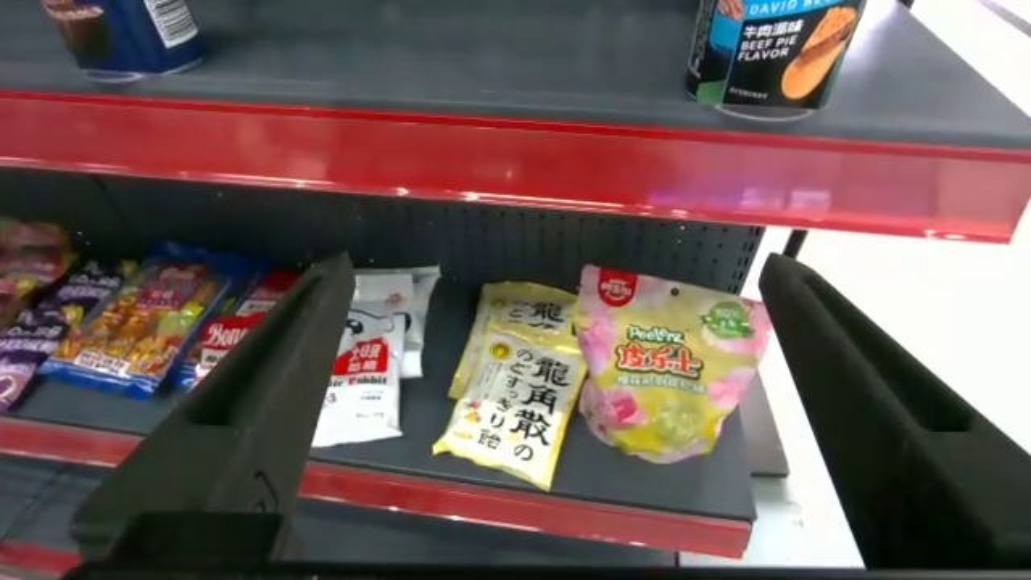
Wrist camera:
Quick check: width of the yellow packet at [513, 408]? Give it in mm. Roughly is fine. 120
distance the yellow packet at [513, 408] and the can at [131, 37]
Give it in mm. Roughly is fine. 464
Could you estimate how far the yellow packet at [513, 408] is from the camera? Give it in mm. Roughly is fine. 598
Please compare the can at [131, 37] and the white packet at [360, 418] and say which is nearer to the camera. can
